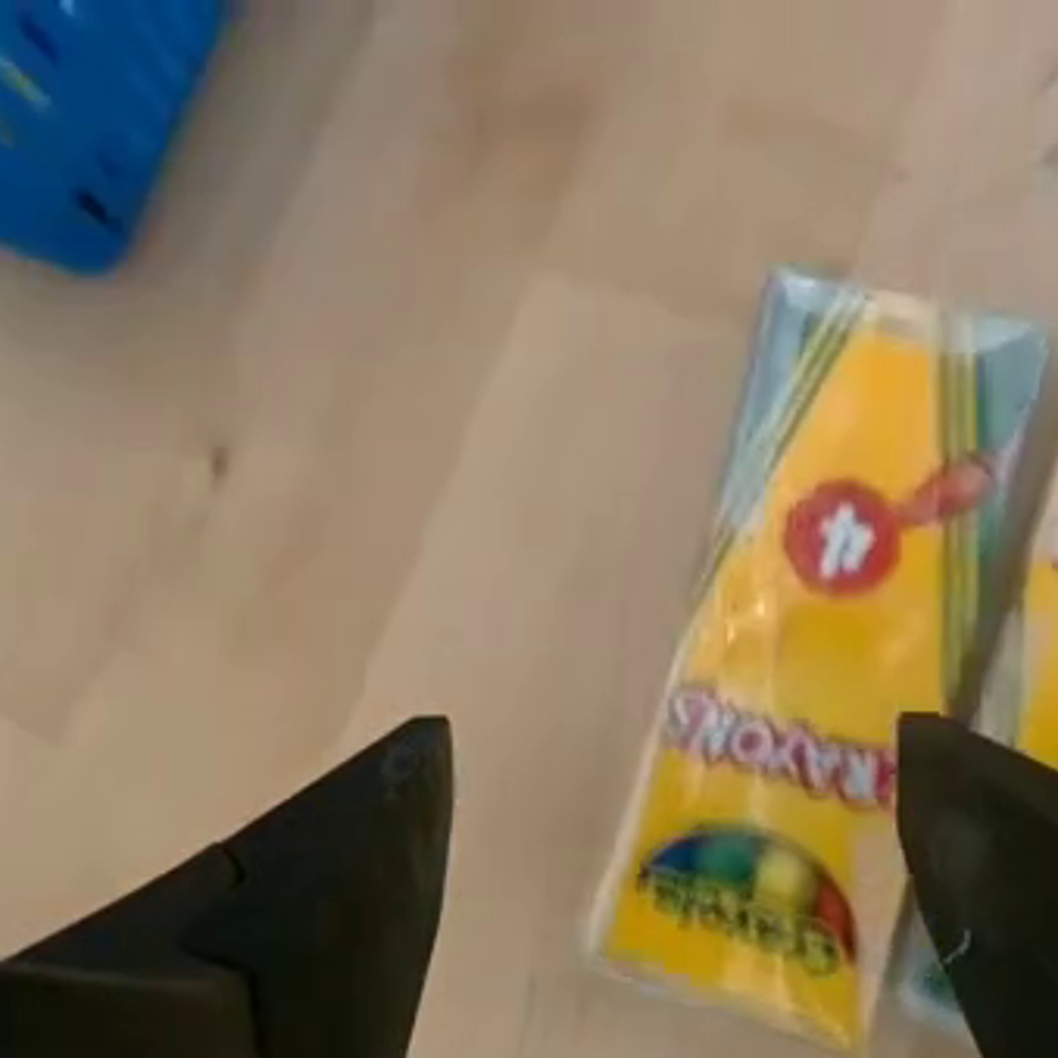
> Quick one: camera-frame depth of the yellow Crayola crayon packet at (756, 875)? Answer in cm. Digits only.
13.2
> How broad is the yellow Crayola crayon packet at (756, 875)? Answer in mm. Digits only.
34
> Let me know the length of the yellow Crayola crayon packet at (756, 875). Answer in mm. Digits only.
98
